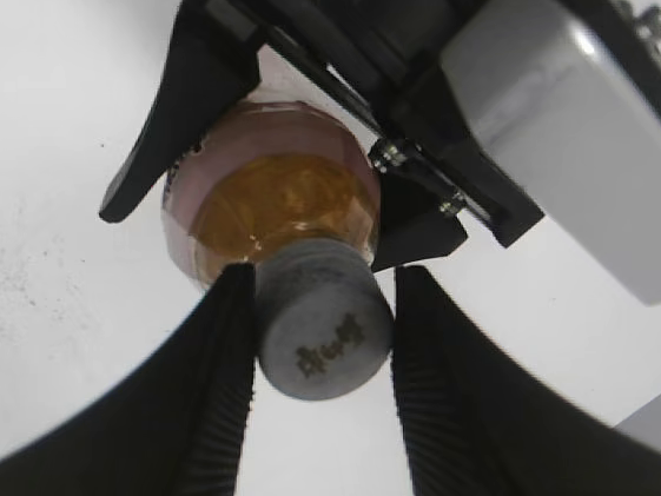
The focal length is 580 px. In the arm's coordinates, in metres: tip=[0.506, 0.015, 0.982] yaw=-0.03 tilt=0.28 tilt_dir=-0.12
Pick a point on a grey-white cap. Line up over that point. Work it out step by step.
Grey-white cap: at (322, 337)
Going straight down, the gripper lands at: (327, 312)
Offset right in the image ≈ -0.005 m
Offset up in the image ≈ 0.005 m, ignoring height (the point only appears below the landing spot because of the viewpoint)
Image right, in the arm's axes = (cos(yaw), sin(yaw)) = (cos(-0.03), sin(-0.03)) = (1.000, -0.030)
Image up, in the arm's axes = (-sin(yaw), cos(yaw)) = (0.030, 1.000)
Move = offset right × image right + offset up × image up = -0.005 × (1.000, -0.030) + 0.005 × (0.030, 1.000) = (-0.005, 0.005) m
Target = tip + move = (0.506, 0.015) + (-0.005, 0.005) = (0.501, 0.020) m
Distance to move = √((-0.005)² + 0.005²) = 0.007 m
Lined up before the move (within 0.02 m)? 0.007 < 0.02, so yes
